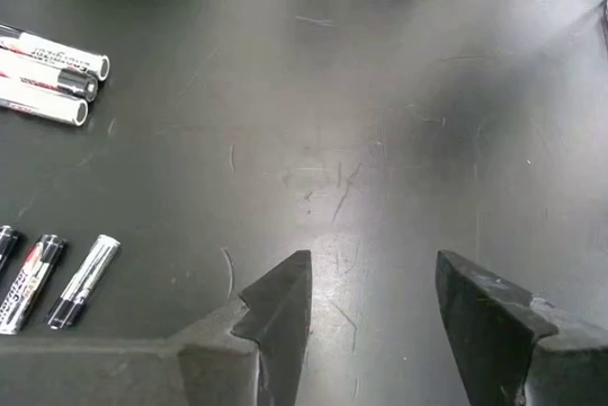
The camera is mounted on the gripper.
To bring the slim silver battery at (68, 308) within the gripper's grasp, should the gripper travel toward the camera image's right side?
No.
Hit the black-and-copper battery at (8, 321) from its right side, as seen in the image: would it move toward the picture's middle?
No.
